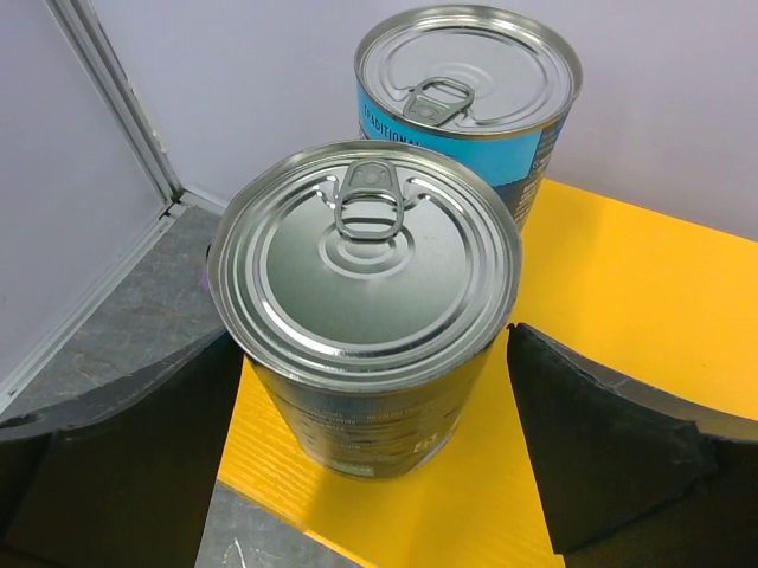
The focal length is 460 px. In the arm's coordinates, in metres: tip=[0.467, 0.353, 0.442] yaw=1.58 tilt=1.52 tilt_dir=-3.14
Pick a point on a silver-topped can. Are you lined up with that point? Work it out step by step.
Silver-topped can: at (471, 83)
Going straight down, the gripper lands at: (373, 337)
Offset right in the picture ≈ 0.038 m
Offset up in the picture ≈ 0.089 m
Picture right, in the arm's axes = (cos(yaw), sin(yaw)) = (cos(1.58), sin(1.58)) = (-0.009, 1.000)
Picture up, in the arm's axes = (-sin(yaw), cos(yaw)) = (-1.000, -0.009)
Move = offset right * picture right + offset up * picture up = 0.038 * (-0.009, 1.000) + 0.089 * (-1.000, -0.009) = (-0.089, 0.037) m
Target = tip + move = (0.467, 0.353) + (-0.089, 0.037) = (0.378, 0.390) m
Distance to move = sqrt((-0.089)^2 + 0.037^2) = 0.096 m
Lined up (within 0.02 m)? 0.096 >= 0.02, so no
